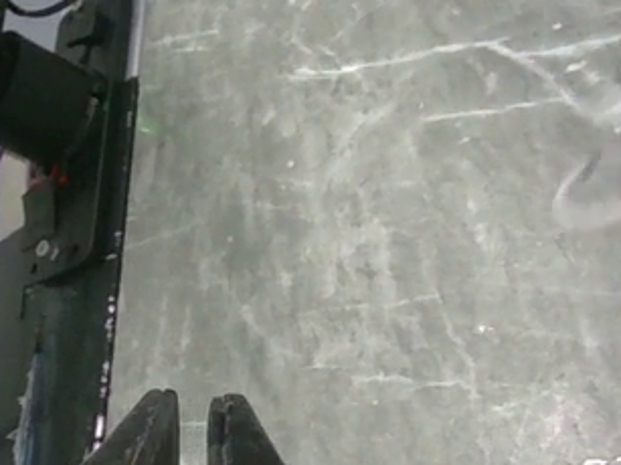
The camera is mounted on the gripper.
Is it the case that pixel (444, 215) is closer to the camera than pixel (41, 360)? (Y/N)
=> Y.
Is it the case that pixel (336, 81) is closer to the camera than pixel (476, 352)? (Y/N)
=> N.
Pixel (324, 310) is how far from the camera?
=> 13.9 inches.
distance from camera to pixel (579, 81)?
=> 12.4 inches.
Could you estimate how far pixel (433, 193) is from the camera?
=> 13.3 inches.
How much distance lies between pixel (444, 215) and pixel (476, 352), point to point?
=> 2.2 inches.
